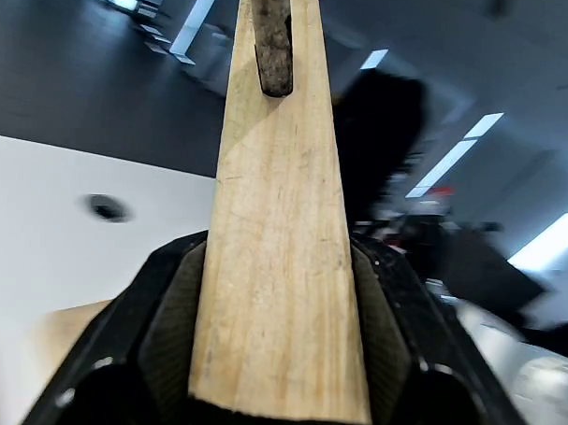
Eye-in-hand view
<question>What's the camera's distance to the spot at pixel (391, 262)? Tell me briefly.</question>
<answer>Somewhere near 6.7 centimeters.</answer>
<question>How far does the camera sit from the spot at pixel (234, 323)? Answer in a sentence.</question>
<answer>It's about 6.7 centimeters away.</answer>
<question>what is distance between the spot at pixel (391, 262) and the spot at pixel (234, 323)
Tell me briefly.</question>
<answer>Straight line: 4.0 centimeters.</answer>
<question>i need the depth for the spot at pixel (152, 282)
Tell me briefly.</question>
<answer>Looks like 6.0 centimeters.</answer>
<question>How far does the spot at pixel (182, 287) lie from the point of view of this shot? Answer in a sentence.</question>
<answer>I'd say 6.3 centimeters.</answer>
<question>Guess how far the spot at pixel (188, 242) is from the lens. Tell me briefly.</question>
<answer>Close to 7.5 centimeters.</answer>
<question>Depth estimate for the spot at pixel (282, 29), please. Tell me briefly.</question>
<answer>8.1 centimeters from the camera.</answer>
